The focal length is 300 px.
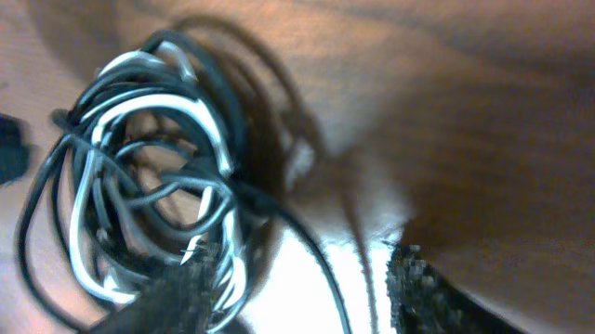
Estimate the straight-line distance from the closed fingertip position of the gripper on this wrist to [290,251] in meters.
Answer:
0.03

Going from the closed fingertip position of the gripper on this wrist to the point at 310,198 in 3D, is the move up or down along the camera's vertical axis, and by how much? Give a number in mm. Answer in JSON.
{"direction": "up", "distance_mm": 23}

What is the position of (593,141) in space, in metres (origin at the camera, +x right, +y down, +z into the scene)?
(0.072, -0.006, 0.072)

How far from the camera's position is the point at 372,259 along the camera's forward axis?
104 millimetres

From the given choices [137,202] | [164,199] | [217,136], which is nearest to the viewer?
[217,136]

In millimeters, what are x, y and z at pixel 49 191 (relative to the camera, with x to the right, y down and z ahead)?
(-171, 18, 209)

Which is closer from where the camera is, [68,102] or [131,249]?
[131,249]

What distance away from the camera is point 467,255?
89mm

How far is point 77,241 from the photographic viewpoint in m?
0.15

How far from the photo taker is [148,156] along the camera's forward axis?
0.475ft

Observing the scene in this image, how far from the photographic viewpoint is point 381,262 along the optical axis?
0.335 feet

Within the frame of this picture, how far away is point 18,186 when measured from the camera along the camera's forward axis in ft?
0.78

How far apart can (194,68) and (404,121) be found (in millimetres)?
84

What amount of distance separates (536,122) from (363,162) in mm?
47

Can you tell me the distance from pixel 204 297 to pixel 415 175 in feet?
0.24

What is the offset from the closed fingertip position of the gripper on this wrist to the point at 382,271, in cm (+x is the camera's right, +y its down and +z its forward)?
(3.0, 0.1, 0.8)

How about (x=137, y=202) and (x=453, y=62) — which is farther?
(x=137, y=202)

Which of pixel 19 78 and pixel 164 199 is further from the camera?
pixel 19 78

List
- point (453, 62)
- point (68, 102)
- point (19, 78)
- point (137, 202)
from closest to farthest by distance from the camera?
point (453, 62) → point (137, 202) → point (68, 102) → point (19, 78)

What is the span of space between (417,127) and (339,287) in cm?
6.4

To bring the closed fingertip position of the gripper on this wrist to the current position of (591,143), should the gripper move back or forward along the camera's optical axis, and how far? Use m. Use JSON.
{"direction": "back", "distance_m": 0.023}

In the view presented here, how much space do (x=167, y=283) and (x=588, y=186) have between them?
0.348 ft

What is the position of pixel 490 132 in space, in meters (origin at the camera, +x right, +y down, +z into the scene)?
(0.053, -0.009, 0.081)

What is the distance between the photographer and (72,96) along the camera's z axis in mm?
178

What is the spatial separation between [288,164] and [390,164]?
37 millimetres

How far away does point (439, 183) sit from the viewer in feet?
0.29

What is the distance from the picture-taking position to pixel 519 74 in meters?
0.08
